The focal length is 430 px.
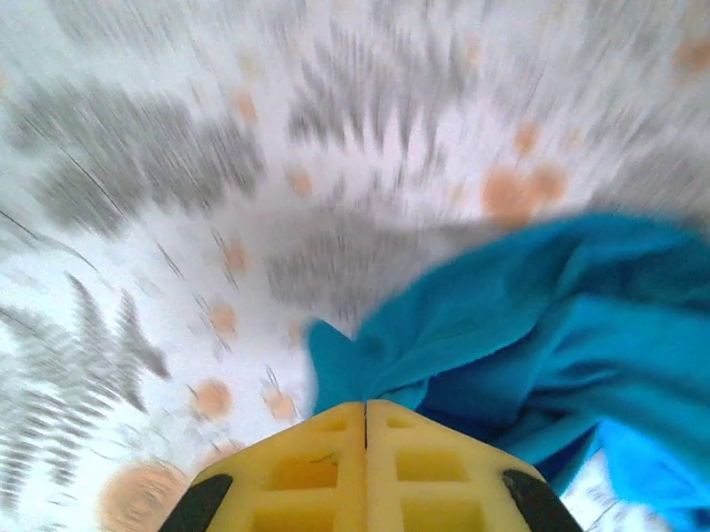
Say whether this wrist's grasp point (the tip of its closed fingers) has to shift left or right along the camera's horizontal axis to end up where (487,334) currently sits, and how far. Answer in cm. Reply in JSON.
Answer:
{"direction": "right", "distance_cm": 7.6}

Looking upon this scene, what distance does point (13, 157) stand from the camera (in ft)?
0.727

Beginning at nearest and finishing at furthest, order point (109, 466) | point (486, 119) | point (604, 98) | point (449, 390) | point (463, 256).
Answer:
point (109, 466), point (449, 390), point (463, 256), point (486, 119), point (604, 98)

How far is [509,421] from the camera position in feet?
0.869

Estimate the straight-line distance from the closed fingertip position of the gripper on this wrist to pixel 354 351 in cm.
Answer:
16.2

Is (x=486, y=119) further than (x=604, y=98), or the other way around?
(x=604, y=98)

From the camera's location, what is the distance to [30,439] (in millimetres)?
203

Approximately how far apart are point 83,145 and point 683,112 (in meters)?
0.489

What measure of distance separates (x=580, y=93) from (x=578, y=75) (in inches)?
0.65

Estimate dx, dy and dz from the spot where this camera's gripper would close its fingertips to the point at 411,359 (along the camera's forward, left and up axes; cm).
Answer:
(15.2, -2.8, -1.8)

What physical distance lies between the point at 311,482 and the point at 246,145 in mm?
227

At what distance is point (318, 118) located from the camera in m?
0.280

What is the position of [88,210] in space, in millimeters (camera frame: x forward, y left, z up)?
(228, 144, 30)

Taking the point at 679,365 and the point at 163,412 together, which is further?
the point at 679,365

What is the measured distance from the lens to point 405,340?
0.854ft

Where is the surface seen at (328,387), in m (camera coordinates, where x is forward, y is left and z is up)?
(0.244, 0.017, -0.068)

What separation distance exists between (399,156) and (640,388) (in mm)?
214

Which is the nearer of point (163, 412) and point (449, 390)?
point (163, 412)

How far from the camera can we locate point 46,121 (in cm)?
22.9

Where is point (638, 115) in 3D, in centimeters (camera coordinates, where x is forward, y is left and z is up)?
(37.8, -24.7, 13.4)

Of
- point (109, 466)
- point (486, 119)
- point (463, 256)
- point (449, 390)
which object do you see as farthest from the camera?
point (486, 119)

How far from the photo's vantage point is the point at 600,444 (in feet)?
0.928

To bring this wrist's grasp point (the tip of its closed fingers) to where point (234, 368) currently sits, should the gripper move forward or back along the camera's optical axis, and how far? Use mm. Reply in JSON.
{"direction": "forward", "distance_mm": 143}

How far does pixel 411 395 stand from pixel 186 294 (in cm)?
13.6

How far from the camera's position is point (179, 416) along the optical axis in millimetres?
224

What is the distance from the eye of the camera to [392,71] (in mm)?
305

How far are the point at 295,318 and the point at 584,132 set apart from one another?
0.282 metres
